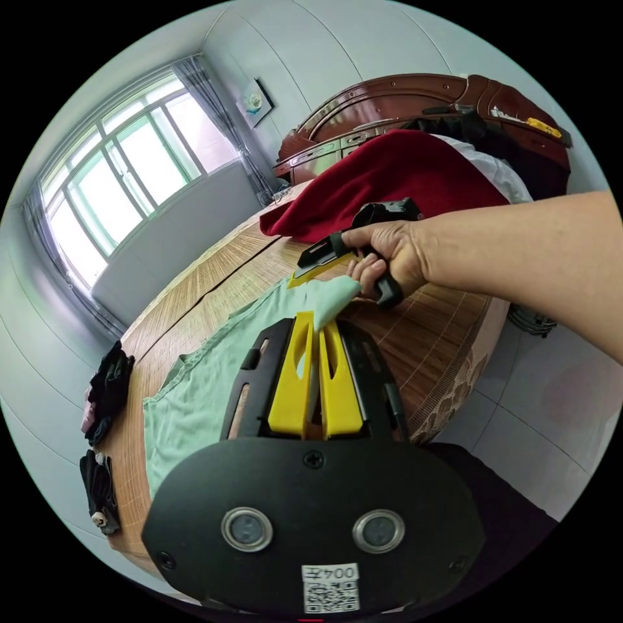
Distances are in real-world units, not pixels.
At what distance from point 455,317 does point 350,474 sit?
327 mm

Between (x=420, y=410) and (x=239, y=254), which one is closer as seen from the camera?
(x=420, y=410)

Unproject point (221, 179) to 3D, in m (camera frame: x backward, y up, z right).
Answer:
(-1.901, 1.892, -1.258)

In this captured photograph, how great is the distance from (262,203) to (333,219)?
7.916 ft

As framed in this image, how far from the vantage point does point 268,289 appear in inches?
22.49

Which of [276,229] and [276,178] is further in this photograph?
[276,178]

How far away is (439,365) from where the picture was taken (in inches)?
9.11

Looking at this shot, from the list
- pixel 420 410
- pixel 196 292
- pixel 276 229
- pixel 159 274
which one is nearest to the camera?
pixel 420 410

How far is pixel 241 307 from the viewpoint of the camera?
56.3 cm

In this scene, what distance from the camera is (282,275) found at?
0.59 meters

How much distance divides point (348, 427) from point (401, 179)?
20.18 inches

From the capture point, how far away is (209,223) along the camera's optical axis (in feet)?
6.70

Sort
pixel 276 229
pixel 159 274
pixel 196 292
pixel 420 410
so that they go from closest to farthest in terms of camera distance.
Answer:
pixel 420 410 < pixel 276 229 < pixel 196 292 < pixel 159 274

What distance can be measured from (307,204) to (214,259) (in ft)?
3.11

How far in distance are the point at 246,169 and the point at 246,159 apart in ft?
0.52

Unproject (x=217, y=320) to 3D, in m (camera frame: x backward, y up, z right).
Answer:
(-0.576, -0.011, -0.329)

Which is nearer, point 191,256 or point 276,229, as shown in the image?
point 276,229

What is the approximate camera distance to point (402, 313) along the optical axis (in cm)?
31.8

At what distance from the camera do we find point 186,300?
34.32 inches

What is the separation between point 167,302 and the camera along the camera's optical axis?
3.574ft

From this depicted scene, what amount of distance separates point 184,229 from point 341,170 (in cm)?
243.3

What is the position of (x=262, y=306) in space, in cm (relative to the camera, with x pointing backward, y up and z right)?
(-48.5, 3.0, -13.8)

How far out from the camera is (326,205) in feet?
1.59
